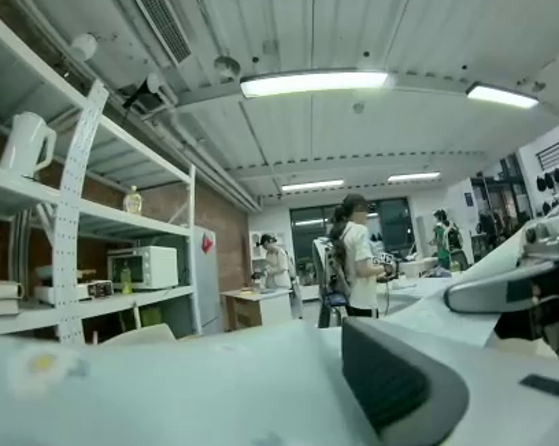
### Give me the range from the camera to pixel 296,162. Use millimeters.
Somewhere near 3692 mm.

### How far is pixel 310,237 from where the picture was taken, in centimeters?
472.8 cm.

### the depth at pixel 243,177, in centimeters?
The depth is 377.1 cm.

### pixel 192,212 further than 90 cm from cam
Yes.

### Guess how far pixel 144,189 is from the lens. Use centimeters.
It's about 174.1 cm away.

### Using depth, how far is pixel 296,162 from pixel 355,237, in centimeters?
Around 276.9 cm.

